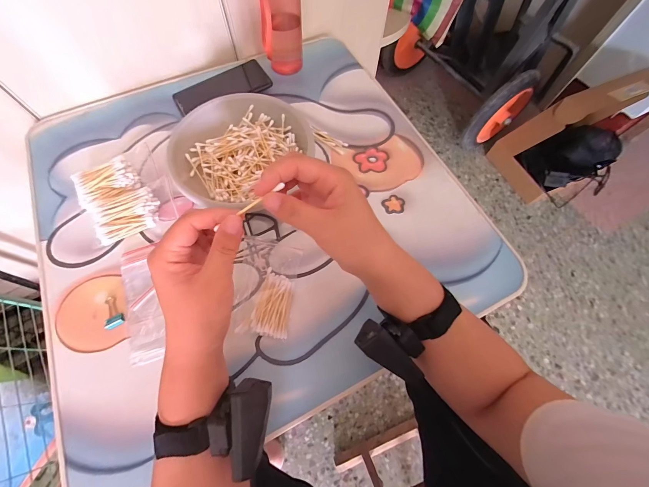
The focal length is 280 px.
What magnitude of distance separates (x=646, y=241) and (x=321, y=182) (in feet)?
3.721

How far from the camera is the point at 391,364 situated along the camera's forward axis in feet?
0.863

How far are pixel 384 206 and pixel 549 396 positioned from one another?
0.286 meters

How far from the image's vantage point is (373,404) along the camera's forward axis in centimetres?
77.0

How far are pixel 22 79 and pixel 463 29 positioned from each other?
4.347 feet

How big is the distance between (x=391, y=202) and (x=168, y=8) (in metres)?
0.476

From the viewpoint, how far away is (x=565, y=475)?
0.198 metres

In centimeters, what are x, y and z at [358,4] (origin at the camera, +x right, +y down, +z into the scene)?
(6.9, -47.8, 55.5)

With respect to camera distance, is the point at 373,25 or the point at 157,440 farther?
the point at 373,25

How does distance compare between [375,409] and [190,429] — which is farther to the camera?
[375,409]

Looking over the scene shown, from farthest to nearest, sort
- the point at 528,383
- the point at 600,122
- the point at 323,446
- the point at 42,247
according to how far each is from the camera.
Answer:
the point at 600,122 > the point at 323,446 > the point at 42,247 > the point at 528,383

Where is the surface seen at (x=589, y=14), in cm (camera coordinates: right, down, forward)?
(89.6, -77.5, 93.9)

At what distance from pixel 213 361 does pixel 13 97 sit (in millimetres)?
545

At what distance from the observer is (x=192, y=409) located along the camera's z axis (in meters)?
0.227

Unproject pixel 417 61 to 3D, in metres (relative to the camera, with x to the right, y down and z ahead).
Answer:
(0.390, -0.765, 1.167)

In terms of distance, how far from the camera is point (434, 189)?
0.430 meters

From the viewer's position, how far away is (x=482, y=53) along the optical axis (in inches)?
41.99

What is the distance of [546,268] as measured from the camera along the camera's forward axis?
862 millimetres

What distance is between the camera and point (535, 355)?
0.791 meters

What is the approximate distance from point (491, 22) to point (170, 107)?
114.0 cm

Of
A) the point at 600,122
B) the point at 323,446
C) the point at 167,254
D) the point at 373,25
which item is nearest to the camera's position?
the point at 167,254

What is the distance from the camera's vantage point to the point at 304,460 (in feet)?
2.345
